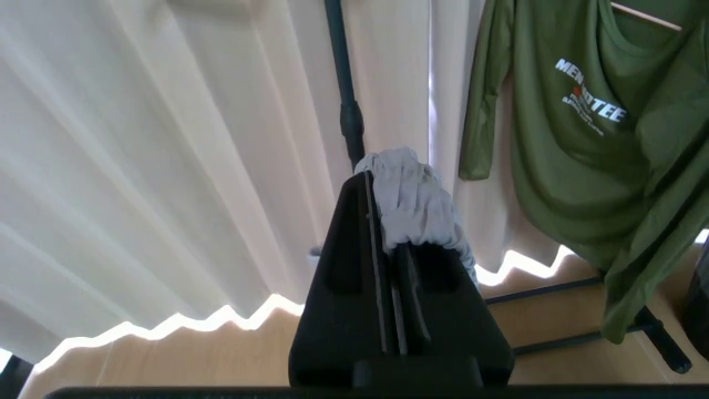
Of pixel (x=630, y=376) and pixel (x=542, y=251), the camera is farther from pixel (x=542, y=251).
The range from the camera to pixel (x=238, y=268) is 112cm.
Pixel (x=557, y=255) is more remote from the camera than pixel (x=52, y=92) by 62cm.
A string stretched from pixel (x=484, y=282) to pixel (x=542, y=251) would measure 21cm.
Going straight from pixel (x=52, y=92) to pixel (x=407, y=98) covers 63cm.
